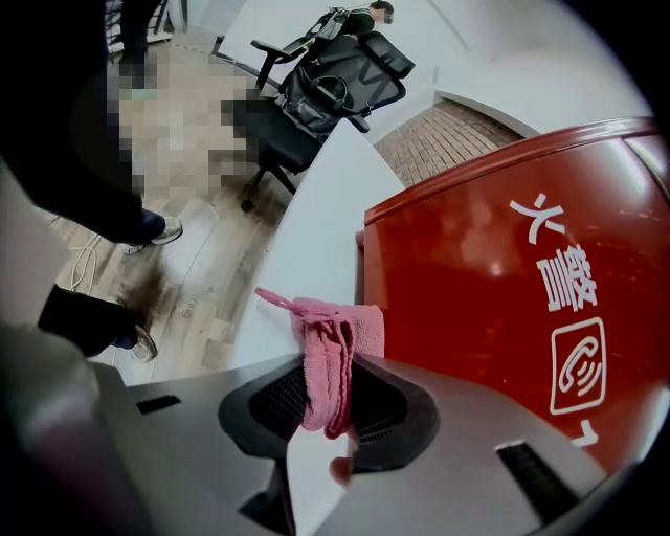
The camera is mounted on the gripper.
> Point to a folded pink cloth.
x=340, y=329
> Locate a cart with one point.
I'd need a view that shows the cart, and this one doesn't.
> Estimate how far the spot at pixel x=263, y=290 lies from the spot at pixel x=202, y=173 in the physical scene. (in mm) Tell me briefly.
It's about 1129mm.
